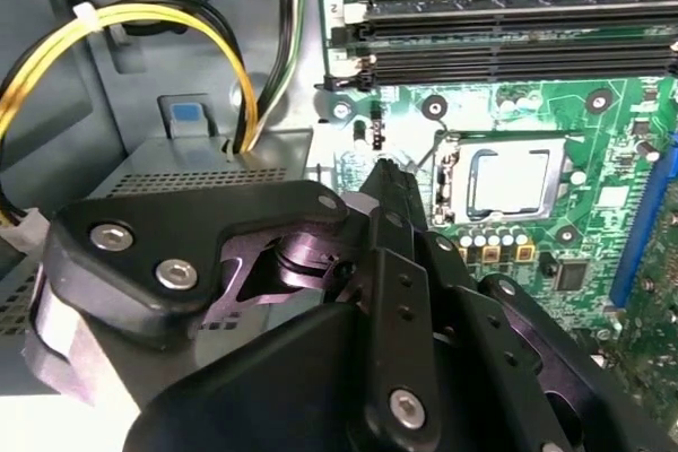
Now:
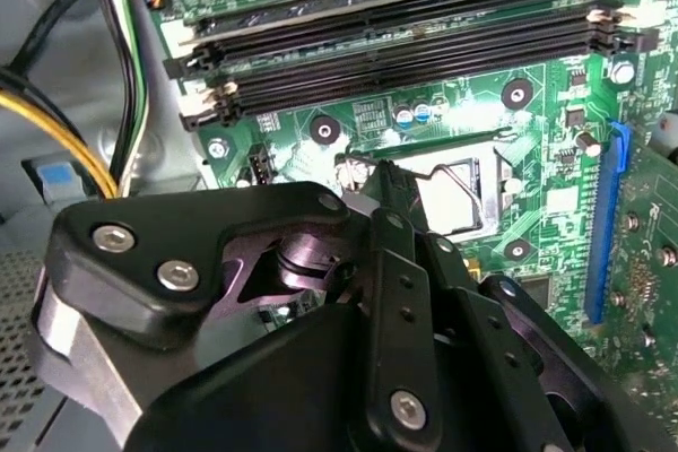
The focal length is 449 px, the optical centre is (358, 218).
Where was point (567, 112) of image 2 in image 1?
[635, 122]
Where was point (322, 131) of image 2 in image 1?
[432, 108]
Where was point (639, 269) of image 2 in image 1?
[674, 259]
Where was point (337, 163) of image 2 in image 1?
[436, 138]
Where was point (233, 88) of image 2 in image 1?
[372, 60]
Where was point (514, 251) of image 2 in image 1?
[564, 235]
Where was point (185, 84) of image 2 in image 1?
[329, 50]
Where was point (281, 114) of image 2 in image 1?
[402, 89]
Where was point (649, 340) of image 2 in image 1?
[674, 317]
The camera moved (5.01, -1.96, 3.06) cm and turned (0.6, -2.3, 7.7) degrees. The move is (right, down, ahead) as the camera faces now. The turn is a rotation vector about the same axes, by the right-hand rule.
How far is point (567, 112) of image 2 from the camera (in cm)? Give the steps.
In image 1: (635, 122)
Lens distortion: small
Corrected for the turn = (635, 122) rotated by (-0.6, 2.3, -7.7) degrees = (644, 86)
Parallax in x = 644 − 567 = 77 px
Pixels from centre = 644 − 358 = 286 px
Depth = (focal length × move right − pixels from centre × move ahead) ÷ parallax = (449 × 5.01 − 286 × 3.06) ÷ 77 = (2249.49 − 875.16) ÷ 77 = 1374.33 ÷ 77 = 17.8 cm
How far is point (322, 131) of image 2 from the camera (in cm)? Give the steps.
In image 1: (432, 108)
Lens distortion: small
Corrected for the turn = (432, 108) rotated by (-0.6, 2.3, -7.7) degrees = (435, 102)
Parallax in x = 435 − 322 = 113 px
Pixels from centre = 435 − 358 = 77 px
Depth = (focal length × move right − pixels from centre × move ahead) ÷ parallax = (449 × 5.01 − 77 × 3.06) ÷ 113 = (2249.49 − 235.62) ÷ 113 = 2013.87 ÷ 113 = 17.8 cm
